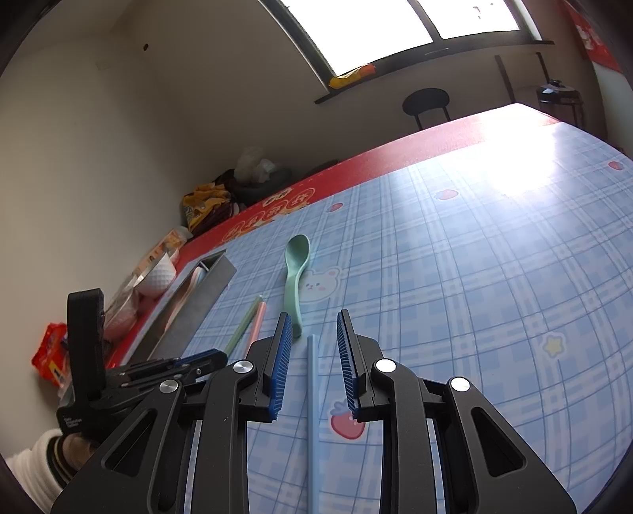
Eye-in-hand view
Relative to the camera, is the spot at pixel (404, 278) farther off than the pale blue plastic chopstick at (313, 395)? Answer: Yes.
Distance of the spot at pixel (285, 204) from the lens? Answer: 21.7 in.
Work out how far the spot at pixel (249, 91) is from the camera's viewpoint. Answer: 42.6 in.
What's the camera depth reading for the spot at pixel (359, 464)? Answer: 4.0 in.
